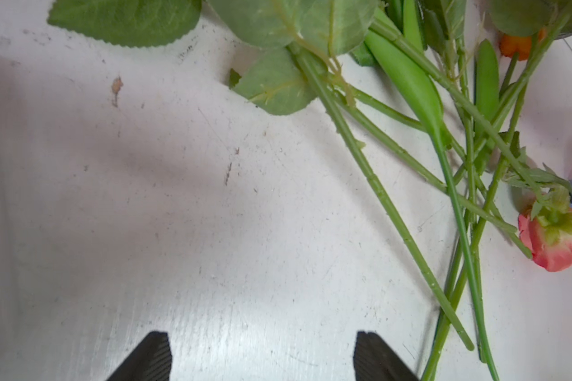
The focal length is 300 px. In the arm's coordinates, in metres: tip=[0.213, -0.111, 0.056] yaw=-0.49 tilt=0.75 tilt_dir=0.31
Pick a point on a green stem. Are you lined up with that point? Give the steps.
Green stem: pixel (308, 65)
Spot straight below the gripper: (202, 303)
Gap right in the image ≈ 0.032 m
Gap up in the image ≈ 0.097 m
Image right, in the arm's axes = (cos(yaw), sin(yaw)) = (cos(-0.49), sin(-0.49)) = (0.882, -0.471)
Image up, in the arm's axes = (-sin(yaw), cos(yaw)) = (0.471, 0.882)
Move = gap right * image right + gap up * image up = 0.032 * (0.882, -0.471) + 0.097 * (0.471, 0.882) = (0.074, 0.070) m
New position = tip + move = (0.213, -0.111) + (0.074, 0.070) = (0.287, -0.041) m
Length of the move = sqrt(0.074^2 + 0.070^2) = 0.102 m
Lined up (within 0.02 m)? 0.102 >= 0.02, so no
